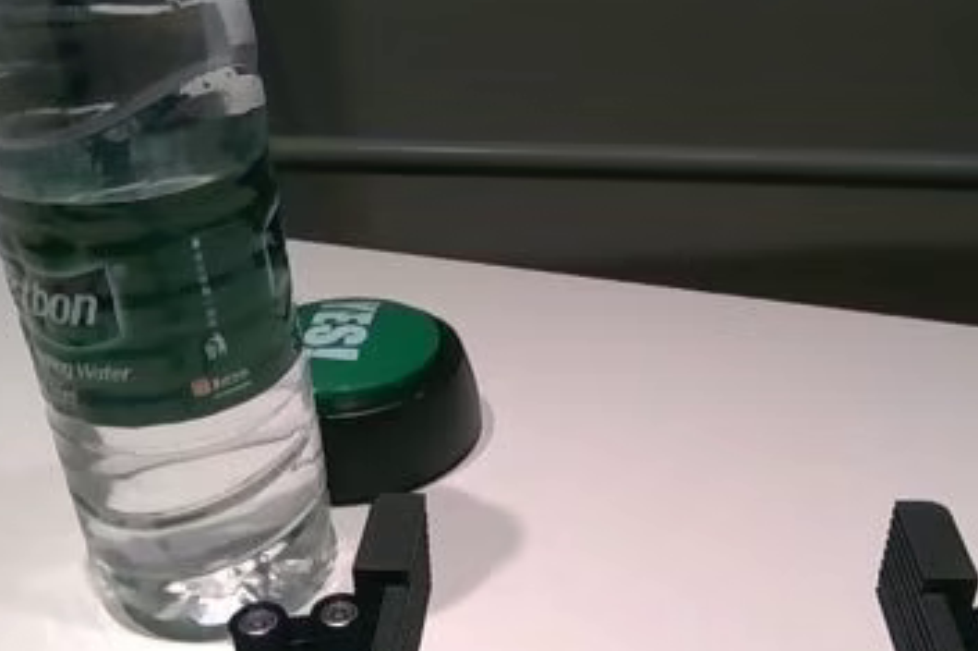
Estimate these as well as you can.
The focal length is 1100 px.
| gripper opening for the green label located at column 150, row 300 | 5.7 centimetres. |
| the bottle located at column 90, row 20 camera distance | 20.0 centimetres. |
